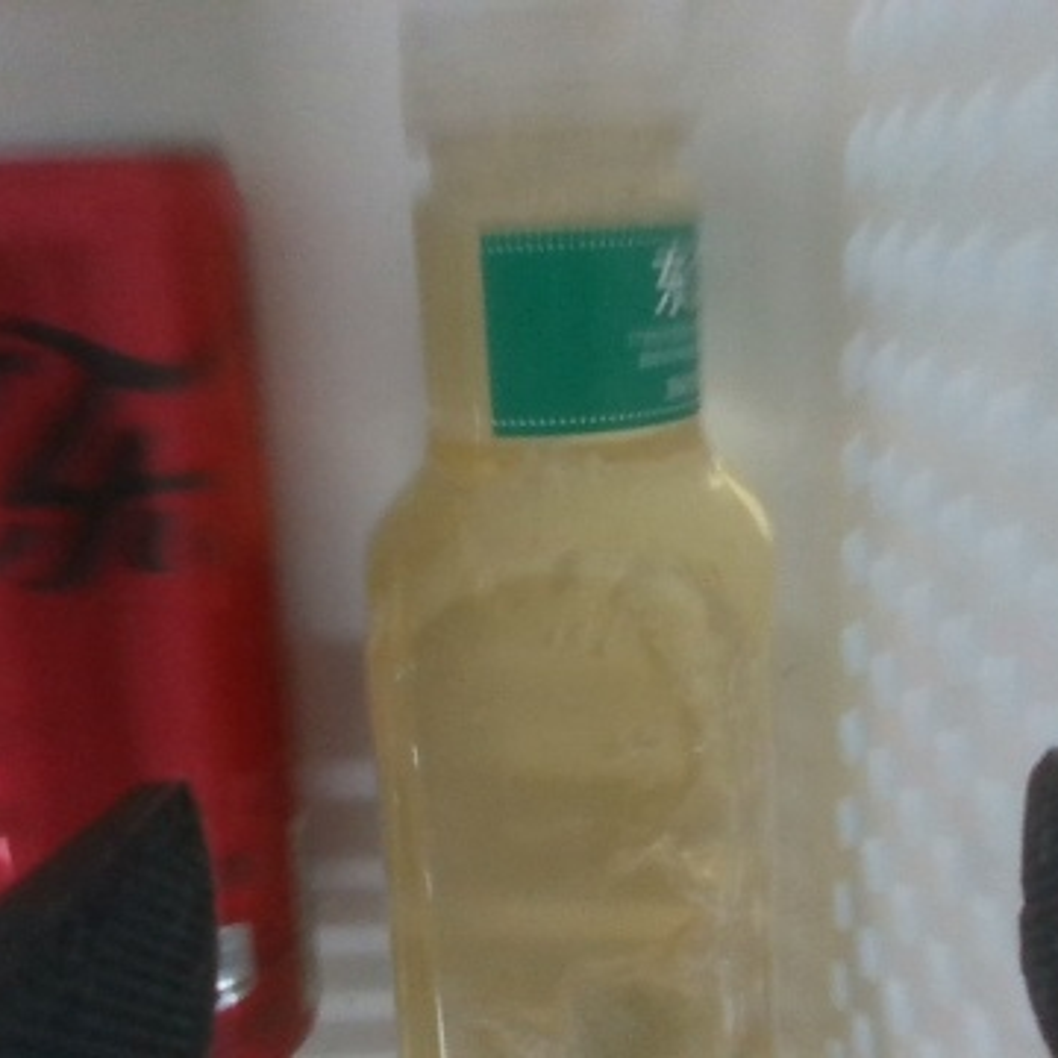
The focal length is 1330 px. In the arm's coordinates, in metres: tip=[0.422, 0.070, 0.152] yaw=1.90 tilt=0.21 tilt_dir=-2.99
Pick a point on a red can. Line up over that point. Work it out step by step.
Red can: at (39, 268)
Going straight down, the gripper lands at: (595, 627)
Gap right in the image ≈ -0.081 m
Gap up in the image ≈ 0.059 m
Image right, in the arm's axes = (cos(yaw), sin(yaw)) = (cos(1.90), sin(1.90)) = (-0.323, 0.946)
Image up, in the arm's axes = (-sin(yaw), cos(yaw)) = (-0.946, -0.323)
Move = gap right × image right + gap up × image up = -0.081 × (-0.323, 0.946) + 0.059 × (-0.946, -0.323) = (-0.030, -0.096) m
New position = tip + move = (0.422, 0.070) + (-0.030, -0.096) = (0.392, -0.026) m
Length of the move = √((-0.030)² + (-0.096)²) = 0.101 m
Lined up to begin with (within 0.02 m)? 0.101 ≥ 0.02, so no
